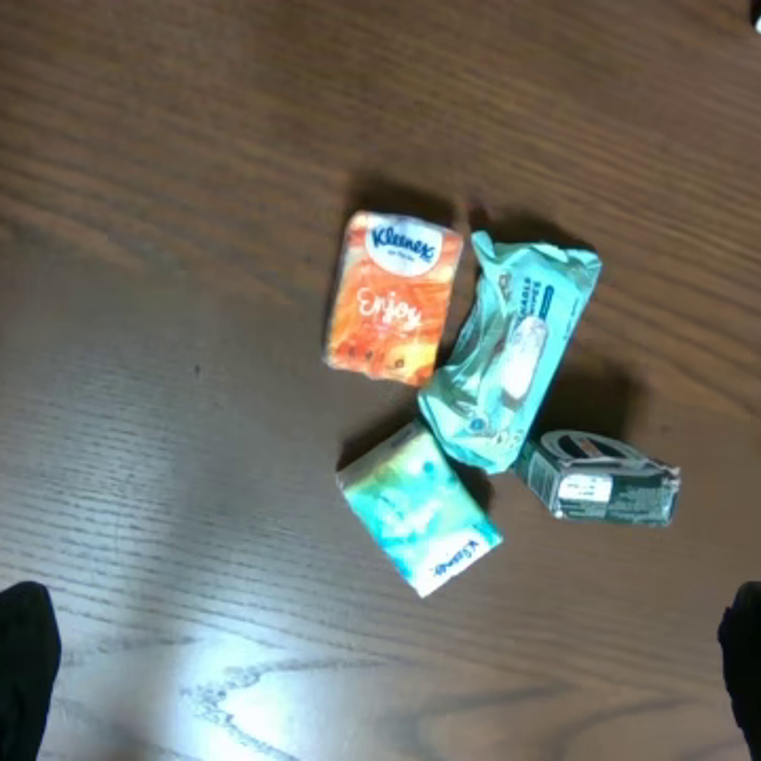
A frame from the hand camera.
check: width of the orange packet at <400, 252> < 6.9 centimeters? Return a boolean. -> true
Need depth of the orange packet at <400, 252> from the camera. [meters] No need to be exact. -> 0.31 meters
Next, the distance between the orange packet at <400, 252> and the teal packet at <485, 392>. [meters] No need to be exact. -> 0.08 meters
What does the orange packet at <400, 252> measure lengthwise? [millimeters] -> 75 millimeters
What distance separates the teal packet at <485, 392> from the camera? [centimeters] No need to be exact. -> 33 centimeters
